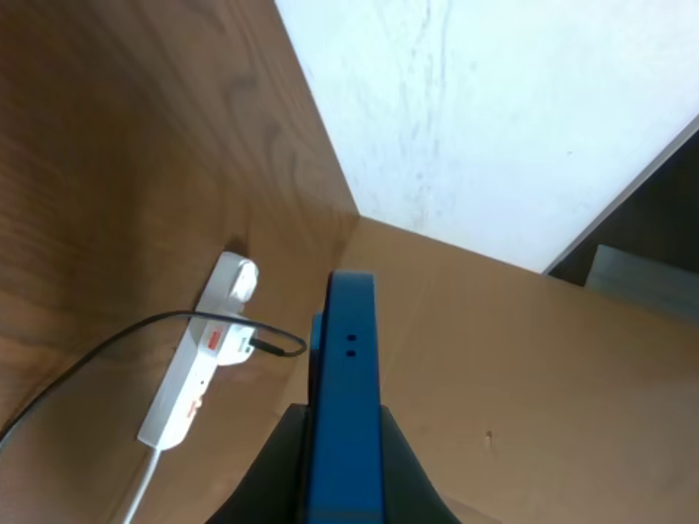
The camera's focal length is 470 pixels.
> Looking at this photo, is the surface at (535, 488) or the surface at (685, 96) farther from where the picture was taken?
The surface at (535, 488).
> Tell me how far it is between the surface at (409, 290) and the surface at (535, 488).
38.3 centimeters.
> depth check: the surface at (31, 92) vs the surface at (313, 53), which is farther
The surface at (313, 53).
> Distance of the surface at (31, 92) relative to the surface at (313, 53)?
29.8 centimeters.
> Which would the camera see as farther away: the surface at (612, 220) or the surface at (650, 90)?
The surface at (612, 220).
